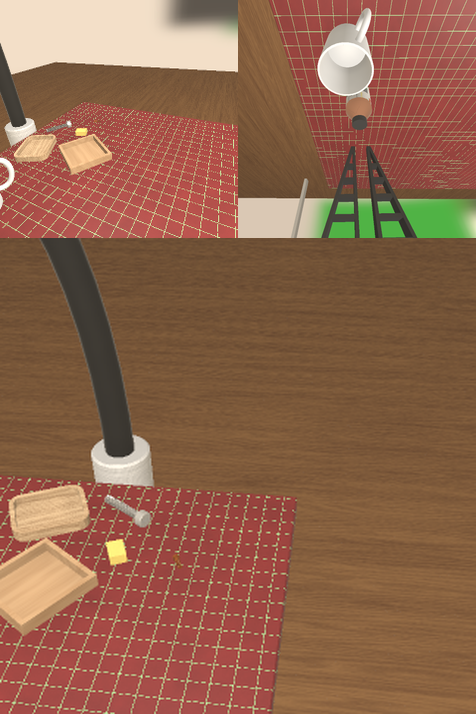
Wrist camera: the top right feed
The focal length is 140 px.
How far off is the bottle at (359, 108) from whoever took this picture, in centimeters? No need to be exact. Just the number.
28
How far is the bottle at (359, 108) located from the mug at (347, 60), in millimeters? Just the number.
117
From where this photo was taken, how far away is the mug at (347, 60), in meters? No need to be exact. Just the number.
0.31
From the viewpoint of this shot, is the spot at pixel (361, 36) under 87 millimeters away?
No.
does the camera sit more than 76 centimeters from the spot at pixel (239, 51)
Yes.
